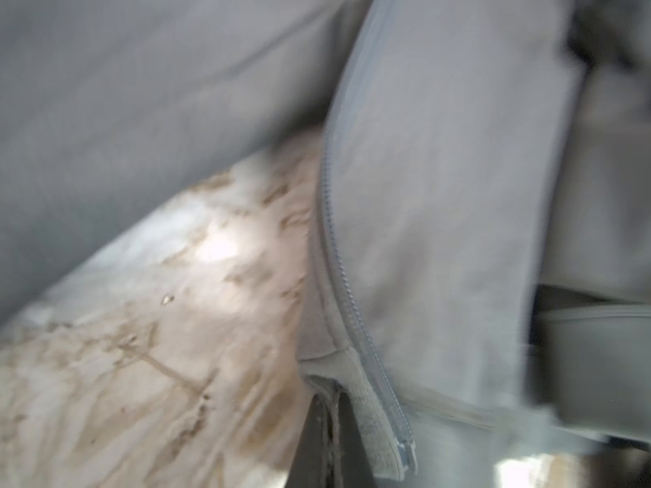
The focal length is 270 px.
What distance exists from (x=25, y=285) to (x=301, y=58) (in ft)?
0.428

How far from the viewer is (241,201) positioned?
12.5cm

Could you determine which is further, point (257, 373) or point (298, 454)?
point (257, 373)

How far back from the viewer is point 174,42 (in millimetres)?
115

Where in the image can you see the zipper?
(343,287)

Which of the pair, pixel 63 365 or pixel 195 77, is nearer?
pixel 63 365

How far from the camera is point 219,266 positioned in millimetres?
115

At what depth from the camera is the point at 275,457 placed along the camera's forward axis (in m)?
0.107

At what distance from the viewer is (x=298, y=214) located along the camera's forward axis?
13.4 cm

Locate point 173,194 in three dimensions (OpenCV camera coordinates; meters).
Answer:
(-0.062, -0.019, 0.113)

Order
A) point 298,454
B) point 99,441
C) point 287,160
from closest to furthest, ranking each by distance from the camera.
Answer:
point 298,454
point 99,441
point 287,160

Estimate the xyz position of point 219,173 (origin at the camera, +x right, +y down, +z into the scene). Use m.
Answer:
(-0.047, -0.029, 0.123)

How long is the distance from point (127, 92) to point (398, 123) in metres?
0.109

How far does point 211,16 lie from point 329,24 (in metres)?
0.050

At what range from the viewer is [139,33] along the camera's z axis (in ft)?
0.369

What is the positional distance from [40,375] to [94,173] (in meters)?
0.064

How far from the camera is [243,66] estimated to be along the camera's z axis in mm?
120

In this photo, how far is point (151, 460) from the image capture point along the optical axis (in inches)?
3.62
